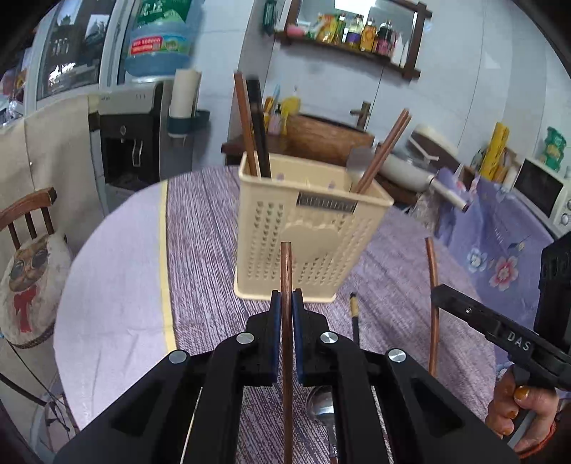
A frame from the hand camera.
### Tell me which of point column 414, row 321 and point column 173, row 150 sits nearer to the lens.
point column 414, row 321

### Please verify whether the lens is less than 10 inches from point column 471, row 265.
no

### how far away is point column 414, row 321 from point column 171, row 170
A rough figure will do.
35 inches

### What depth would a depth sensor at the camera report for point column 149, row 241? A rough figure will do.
11 inches

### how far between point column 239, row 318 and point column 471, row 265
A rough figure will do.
42 inches

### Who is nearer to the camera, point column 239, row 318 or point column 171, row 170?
point column 239, row 318

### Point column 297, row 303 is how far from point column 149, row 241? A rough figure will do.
11 inches

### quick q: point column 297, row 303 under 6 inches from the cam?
yes

